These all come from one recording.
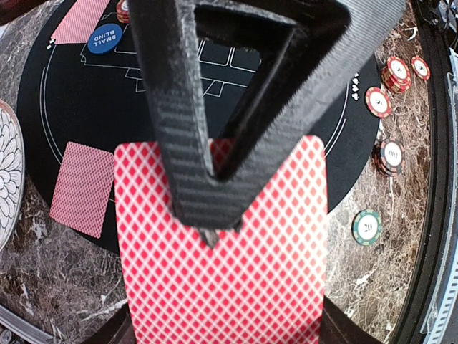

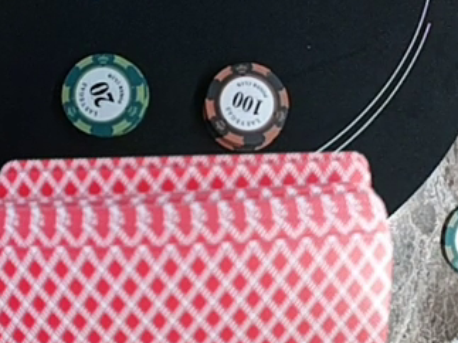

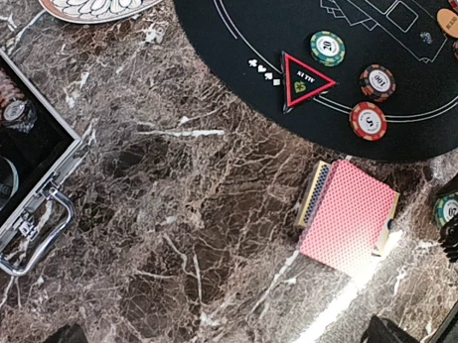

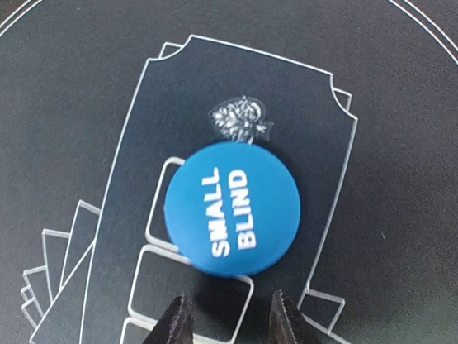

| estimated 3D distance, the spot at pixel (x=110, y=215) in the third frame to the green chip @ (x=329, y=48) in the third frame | 0.29 m |
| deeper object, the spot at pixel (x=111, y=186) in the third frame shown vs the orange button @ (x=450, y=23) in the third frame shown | the orange button @ (x=450, y=23) in the third frame shown |
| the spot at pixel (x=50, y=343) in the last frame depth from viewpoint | 0.11 m |
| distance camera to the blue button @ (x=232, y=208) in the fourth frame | 0.10 m |
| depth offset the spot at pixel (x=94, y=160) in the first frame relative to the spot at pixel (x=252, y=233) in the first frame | 0.17 m |
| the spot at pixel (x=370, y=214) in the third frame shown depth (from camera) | 0.29 m |
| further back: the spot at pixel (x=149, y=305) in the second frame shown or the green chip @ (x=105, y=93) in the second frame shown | the green chip @ (x=105, y=93) in the second frame shown |
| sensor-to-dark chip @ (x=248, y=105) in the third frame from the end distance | 0.23 m |
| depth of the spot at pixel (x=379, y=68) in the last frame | 0.10 m |
